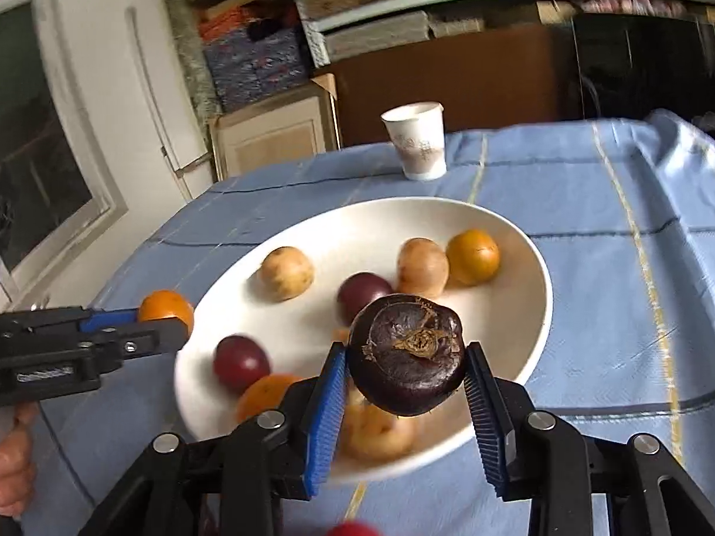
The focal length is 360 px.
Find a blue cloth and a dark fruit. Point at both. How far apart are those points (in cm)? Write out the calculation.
Blue cloth: pixel (706, 328), depth ≈ 16.3 cm
Dark fruit: pixel (407, 347), depth ≈ 11.3 cm
Offset across the image ≈ 18.4 cm
Depth offset = 16.3 − 11.3 = 5.0 cm
Distance = √(offset across the image² + depth offset²) = √(18.4² + 5.0²) = 19.1 cm
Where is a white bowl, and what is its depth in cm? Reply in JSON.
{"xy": [508, 312], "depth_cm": 21.6}
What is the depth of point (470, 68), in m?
1.07
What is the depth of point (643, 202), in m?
0.30
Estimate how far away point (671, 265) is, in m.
0.22
